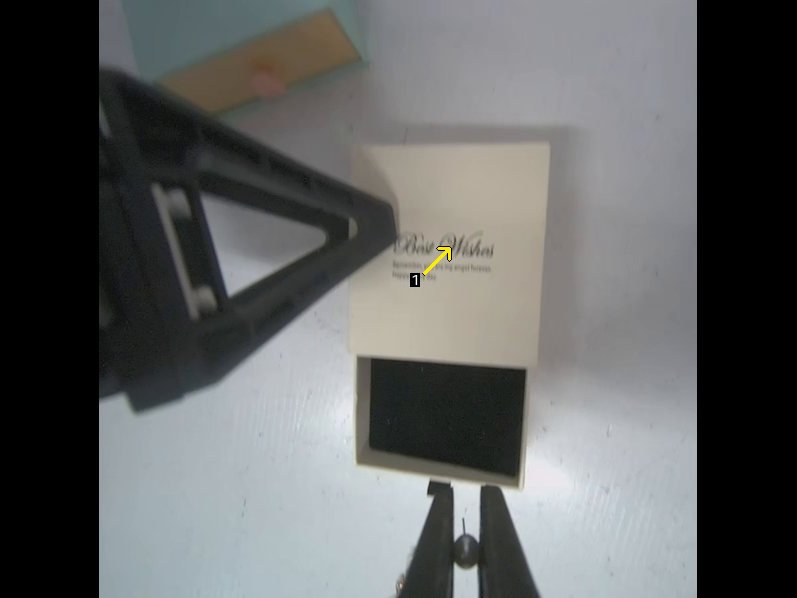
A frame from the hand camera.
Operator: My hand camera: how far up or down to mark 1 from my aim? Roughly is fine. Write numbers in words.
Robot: five centimetres up
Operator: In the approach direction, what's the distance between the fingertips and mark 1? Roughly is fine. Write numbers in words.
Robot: six centimetres
